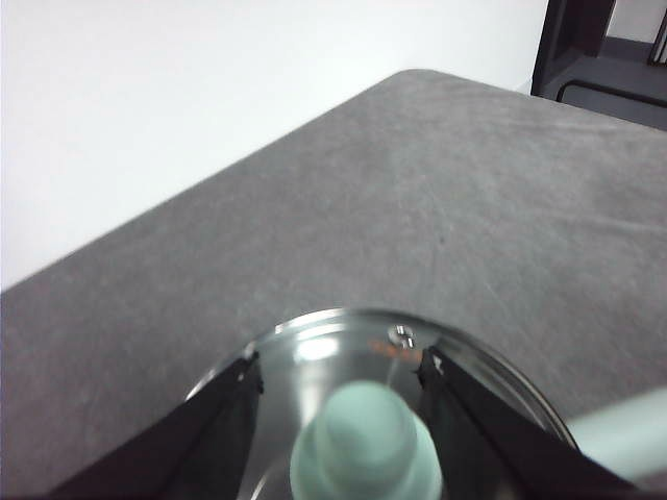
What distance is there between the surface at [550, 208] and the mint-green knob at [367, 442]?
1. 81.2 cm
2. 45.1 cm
2
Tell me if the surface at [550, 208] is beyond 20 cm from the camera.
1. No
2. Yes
2
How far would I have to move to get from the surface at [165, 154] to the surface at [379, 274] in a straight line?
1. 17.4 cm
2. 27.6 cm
2
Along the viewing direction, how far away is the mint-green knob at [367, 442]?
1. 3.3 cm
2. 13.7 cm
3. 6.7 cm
2
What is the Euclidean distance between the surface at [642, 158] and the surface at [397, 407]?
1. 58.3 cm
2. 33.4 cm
1
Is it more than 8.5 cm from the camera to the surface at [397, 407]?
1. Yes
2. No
1
